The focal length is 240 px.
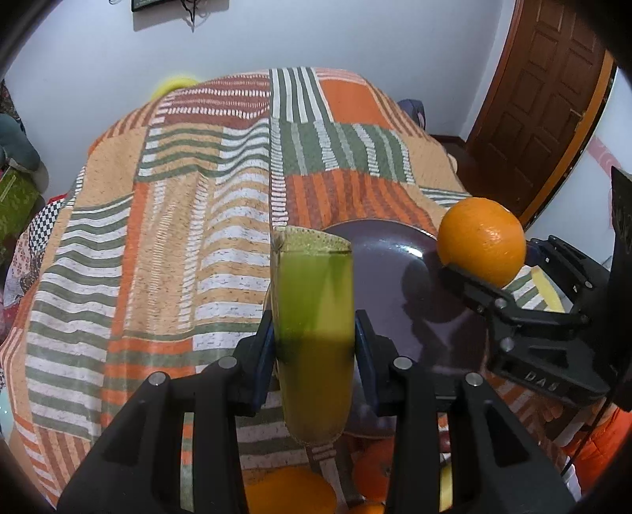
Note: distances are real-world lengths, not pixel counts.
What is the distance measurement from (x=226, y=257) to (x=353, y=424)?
0.547 ft

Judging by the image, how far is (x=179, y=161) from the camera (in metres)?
0.258

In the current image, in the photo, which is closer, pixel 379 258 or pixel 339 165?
pixel 379 258

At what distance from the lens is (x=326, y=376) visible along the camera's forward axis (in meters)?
0.093

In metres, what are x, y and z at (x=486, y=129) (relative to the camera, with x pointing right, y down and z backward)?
(1.390, -1.022, -1.422)

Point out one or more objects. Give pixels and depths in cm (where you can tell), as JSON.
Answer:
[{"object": "orange", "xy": [481, 242], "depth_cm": 11.8}, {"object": "smaller tangerine", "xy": [371, 466]}, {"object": "brown door", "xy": [544, 98]}, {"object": "dark purple plate", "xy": [394, 276], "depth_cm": 21.4}, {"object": "striped patchwork blanket", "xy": [177, 238], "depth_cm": 22.1}]

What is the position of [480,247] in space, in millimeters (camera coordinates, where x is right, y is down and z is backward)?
(95, -4, -118)

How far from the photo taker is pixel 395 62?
101.6 centimetres

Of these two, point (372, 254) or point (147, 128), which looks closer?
point (372, 254)

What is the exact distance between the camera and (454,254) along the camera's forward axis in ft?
0.431

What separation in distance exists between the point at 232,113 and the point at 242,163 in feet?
0.439

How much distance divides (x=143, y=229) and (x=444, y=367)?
1.076 ft

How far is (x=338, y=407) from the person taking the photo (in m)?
0.096

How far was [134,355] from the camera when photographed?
5.87 inches

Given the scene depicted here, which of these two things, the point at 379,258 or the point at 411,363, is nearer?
the point at 411,363

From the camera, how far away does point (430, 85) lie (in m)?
1.206

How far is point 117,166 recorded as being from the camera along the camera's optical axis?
240 millimetres

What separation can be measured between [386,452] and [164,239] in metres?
0.263
